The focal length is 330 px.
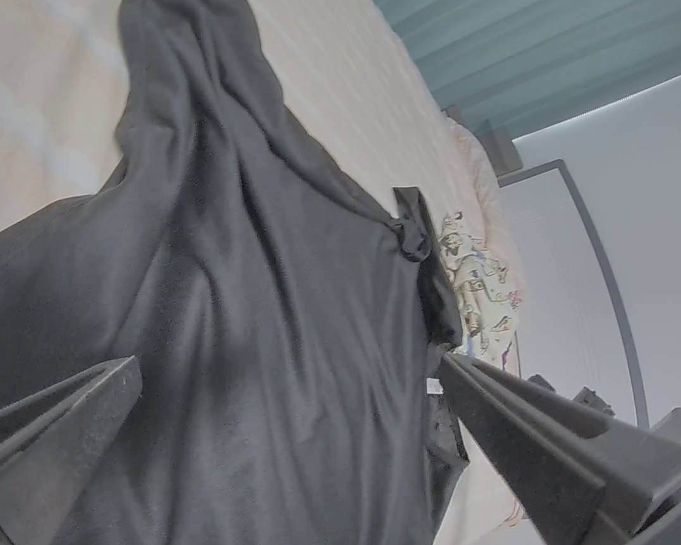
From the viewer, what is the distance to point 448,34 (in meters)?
1.255

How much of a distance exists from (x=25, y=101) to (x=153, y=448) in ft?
0.573

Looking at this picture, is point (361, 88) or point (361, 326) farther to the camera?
point (361, 88)

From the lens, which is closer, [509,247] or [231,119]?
[231,119]

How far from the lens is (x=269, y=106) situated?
0.235 metres

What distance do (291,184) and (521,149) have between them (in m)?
1.868

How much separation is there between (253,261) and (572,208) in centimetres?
160.4

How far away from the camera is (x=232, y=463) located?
0.165 metres

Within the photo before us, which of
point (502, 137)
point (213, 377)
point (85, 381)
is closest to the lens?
point (85, 381)

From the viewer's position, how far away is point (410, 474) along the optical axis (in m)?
0.345

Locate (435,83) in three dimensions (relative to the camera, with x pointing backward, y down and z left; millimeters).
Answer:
(-1508, -953, -529)

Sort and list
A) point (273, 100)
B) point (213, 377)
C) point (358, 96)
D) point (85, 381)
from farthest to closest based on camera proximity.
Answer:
point (358, 96), point (273, 100), point (213, 377), point (85, 381)

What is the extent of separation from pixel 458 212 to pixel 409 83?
1.476 ft

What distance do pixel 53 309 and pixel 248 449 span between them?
128 mm

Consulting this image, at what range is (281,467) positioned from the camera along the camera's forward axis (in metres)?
0.197

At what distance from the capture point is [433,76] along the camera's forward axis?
4.818 feet

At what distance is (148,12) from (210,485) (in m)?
0.289

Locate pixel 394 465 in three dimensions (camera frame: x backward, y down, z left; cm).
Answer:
(-31.2, 19.0, -5.6)

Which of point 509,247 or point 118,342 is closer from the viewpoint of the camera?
point 118,342

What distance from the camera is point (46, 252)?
0.099 metres

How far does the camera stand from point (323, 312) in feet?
0.869

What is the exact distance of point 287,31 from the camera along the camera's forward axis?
12.69 inches

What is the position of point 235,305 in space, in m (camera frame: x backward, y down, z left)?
(-0.181, 0.020, 0.059)
